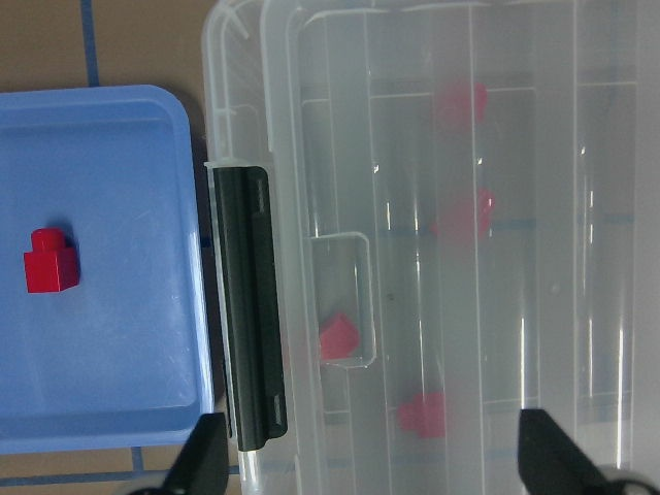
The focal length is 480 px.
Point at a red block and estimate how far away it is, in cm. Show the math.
Position in the image: (52, 263)
Opposite edges: (47, 227), (54, 292)
Apparent span = √((54 − 47)² + (292 − 227)²) = 65 px
True span ≈ 5.7 cm
Distance = focal length × true span ÷ apparent span = 480 × 5.7 ÷ 65 = 42.1 cm
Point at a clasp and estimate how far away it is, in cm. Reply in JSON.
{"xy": [249, 310], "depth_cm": 26.1}
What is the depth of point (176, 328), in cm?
44.1
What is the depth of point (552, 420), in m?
0.13
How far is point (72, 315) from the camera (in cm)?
43.8
